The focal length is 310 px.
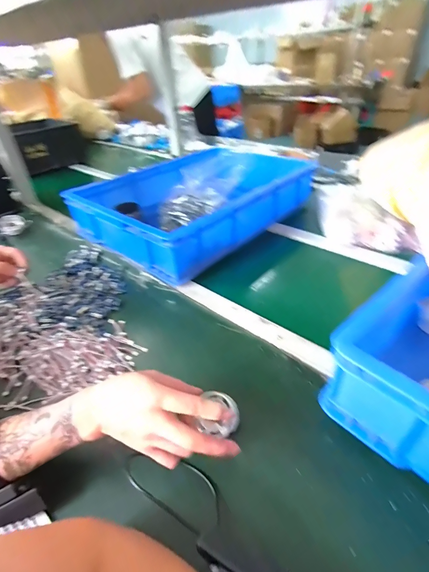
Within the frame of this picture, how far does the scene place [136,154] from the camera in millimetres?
1767

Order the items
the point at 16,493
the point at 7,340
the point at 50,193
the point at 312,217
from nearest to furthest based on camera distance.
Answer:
the point at 16,493, the point at 7,340, the point at 312,217, the point at 50,193

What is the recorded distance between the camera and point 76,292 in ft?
2.12

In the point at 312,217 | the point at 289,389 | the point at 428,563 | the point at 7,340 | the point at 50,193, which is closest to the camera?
the point at 428,563

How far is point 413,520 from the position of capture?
1.060 feet

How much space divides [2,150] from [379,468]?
4.396ft

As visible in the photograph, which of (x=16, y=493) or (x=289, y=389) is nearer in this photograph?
(x=16, y=493)

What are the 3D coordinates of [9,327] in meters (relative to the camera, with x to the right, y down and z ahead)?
(-0.376, 0.077, 0.560)

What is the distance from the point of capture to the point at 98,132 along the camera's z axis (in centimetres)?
201.2

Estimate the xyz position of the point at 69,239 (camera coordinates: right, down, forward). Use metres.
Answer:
(-0.397, -0.126, 0.839)

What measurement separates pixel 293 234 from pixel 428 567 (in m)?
0.66

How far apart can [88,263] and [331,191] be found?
778 millimetres

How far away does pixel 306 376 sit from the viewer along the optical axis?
45.7cm

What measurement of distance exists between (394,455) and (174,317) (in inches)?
15.22

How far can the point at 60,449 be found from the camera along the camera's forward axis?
34.4 centimetres

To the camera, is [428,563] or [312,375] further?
[312,375]

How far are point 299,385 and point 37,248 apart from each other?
31.68 inches

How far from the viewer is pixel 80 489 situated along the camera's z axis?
15.13 inches

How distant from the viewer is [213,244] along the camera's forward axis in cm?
66.3

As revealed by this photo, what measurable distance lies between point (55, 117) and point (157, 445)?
188.1cm

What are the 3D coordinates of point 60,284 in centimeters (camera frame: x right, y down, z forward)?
(-34.3, -0.4, 68.4)

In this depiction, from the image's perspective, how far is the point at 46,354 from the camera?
503 mm

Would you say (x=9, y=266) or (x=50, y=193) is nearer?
(x=9, y=266)
